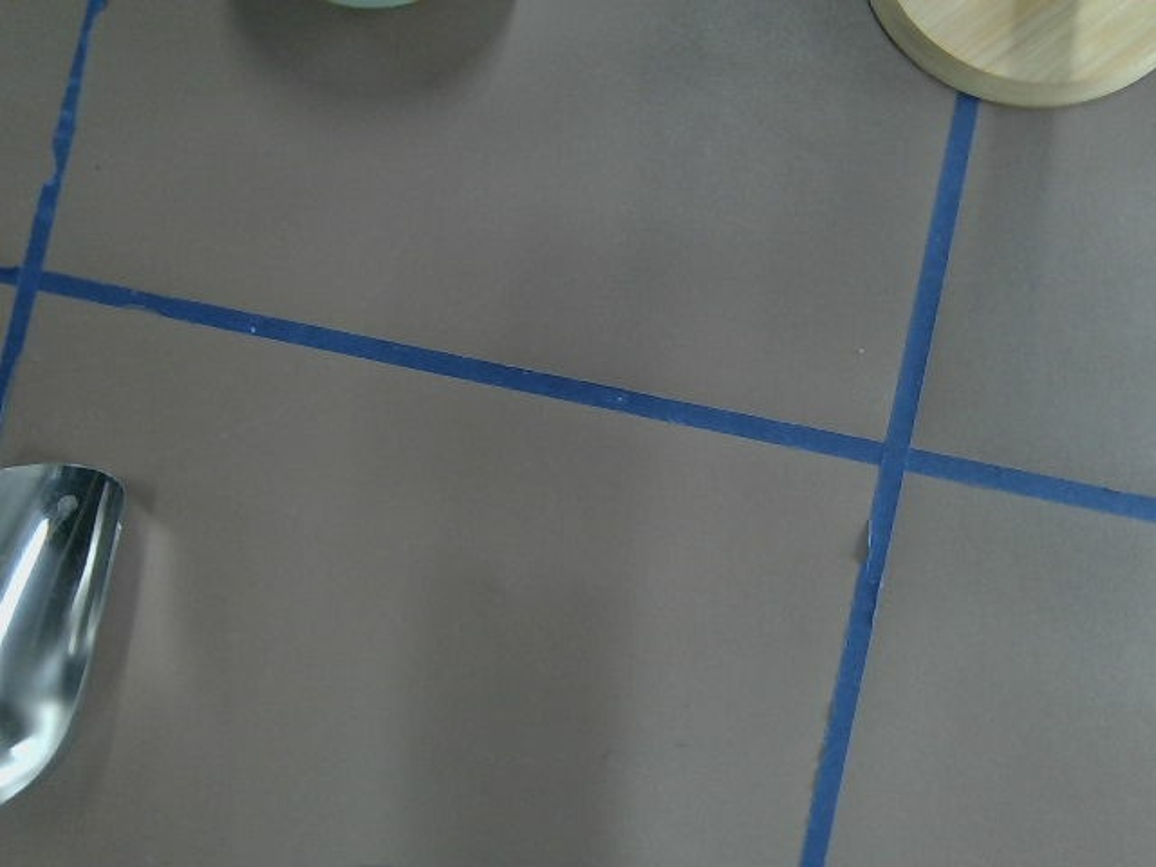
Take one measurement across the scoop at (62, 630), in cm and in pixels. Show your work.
Physical size: about 12.5 cm
Endpoints: (62, 465), (62, 745)
Size in the image = 745 - 465 = 280 px
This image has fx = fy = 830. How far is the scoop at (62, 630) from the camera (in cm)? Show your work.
Depth = focal length * physical size / size in the image = 830 * 12.5 / 280 = 37.1 cm
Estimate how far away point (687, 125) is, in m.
0.367
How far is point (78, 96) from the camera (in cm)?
39.3
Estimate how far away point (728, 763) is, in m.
0.353
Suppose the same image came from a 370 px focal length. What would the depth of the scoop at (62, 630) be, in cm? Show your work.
Depth = focal length * physical size / size in the image = 370 * 12.5 / 280 = 16.5 cm
